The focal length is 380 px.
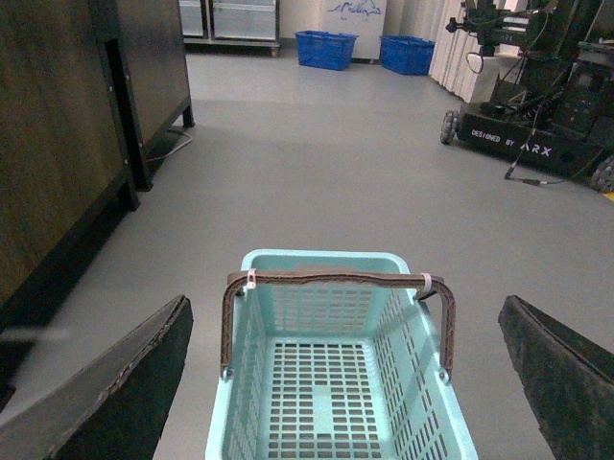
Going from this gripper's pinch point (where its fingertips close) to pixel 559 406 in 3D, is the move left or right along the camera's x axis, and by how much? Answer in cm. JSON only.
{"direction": "right", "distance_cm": 4.3}

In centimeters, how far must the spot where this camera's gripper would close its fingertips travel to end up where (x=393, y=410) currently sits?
60.0

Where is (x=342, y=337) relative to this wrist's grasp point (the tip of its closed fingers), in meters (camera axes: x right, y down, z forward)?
(0.062, 0.187, 0.667)

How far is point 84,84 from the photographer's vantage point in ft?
2.782

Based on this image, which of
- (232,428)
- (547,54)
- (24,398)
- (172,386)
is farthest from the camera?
(547,54)

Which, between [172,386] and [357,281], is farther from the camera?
[357,281]

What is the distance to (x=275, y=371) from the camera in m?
0.707

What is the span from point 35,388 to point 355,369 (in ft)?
1.839

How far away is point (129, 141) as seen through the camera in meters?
1.036

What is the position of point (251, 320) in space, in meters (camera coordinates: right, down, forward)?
(-0.084, 0.132, 0.595)

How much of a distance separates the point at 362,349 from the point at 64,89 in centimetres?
80.8

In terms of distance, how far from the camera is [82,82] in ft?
2.758

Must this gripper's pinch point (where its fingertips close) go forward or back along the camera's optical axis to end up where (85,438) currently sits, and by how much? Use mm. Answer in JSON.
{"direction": "back", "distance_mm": 42}

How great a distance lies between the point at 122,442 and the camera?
0.071 metres

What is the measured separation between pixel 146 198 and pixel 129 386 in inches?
44.99

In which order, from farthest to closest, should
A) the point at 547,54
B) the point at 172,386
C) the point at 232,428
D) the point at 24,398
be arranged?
the point at 547,54 > the point at 24,398 > the point at 232,428 > the point at 172,386

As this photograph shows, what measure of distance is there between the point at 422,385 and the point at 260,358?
0.897ft

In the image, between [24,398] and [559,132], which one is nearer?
[24,398]

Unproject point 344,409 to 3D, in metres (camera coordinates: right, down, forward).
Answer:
(0.066, 0.296, 0.649)

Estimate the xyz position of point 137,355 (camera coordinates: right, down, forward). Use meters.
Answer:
(-0.033, 0.024, 0.075)

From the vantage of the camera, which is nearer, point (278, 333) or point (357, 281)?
point (357, 281)

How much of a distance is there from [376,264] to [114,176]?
2.326ft

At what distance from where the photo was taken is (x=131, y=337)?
0.268 ft

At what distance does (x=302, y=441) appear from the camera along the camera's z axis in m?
0.601

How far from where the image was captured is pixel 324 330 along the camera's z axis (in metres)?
0.761

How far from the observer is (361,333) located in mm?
766

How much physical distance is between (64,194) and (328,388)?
0.652 m
